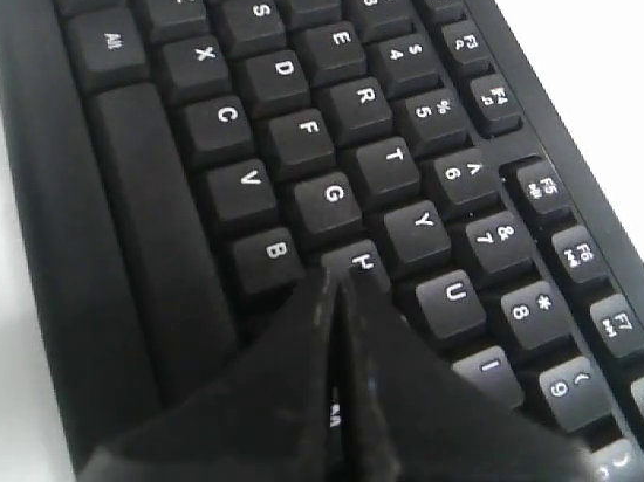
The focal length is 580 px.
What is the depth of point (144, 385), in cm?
12.4
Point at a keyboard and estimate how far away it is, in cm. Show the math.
Position in the image: (296, 96)
Edge pixels: (18, 201), (605, 201)
Span in the image = 605 - 18 = 587 px
True span ~ 15.1 cm
Distance from the camera = focal length * true span / span in the image = 580 * 15.1 / 587 = 14.9 cm
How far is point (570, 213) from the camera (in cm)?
15.4
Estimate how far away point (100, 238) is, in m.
0.135
